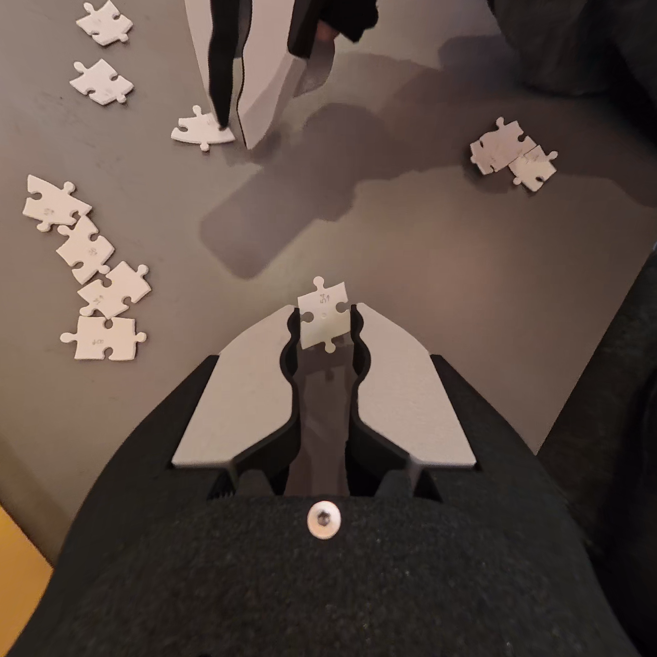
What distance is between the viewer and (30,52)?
0.19m

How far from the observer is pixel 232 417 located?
0.07 m

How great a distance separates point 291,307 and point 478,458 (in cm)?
8.6

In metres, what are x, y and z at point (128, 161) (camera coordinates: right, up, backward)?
(-0.130, 0.109, -0.179)

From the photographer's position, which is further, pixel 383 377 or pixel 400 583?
pixel 383 377

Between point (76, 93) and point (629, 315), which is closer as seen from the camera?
point (76, 93)

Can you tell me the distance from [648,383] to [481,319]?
0.19 metres

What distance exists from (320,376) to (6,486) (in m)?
0.17

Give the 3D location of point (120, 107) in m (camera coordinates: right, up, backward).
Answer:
(-0.140, 0.149, -0.186)

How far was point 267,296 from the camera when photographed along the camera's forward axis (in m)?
0.17

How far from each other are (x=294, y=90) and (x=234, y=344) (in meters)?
0.15

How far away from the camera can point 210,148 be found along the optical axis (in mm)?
188

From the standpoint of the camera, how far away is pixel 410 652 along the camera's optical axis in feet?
0.12

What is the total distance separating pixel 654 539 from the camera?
17.1cm

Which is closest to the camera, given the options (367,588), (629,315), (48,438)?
(367,588)

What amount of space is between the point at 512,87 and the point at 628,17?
65mm

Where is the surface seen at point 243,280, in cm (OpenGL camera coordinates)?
(-5.3, 3.0, -17.3)

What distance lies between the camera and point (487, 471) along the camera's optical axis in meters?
0.06

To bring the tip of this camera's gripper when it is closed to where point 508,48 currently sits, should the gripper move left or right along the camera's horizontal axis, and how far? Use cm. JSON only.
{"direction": "right", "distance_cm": 15.4}

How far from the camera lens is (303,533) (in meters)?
0.05

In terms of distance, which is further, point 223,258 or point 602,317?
point 602,317

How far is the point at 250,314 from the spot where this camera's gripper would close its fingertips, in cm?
5.4

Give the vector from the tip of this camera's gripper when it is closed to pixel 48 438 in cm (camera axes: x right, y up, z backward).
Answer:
(-14.7, -6.8, -0.3)

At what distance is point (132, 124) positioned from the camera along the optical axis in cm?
18.4

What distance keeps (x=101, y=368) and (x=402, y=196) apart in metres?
0.22

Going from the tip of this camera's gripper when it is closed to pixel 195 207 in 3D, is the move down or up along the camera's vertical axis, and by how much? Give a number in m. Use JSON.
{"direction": "up", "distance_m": 0.069}

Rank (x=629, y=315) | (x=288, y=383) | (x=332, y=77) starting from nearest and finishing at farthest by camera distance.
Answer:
1. (x=288, y=383)
2. (x=332, y=77)
3. (x=629, y=315)
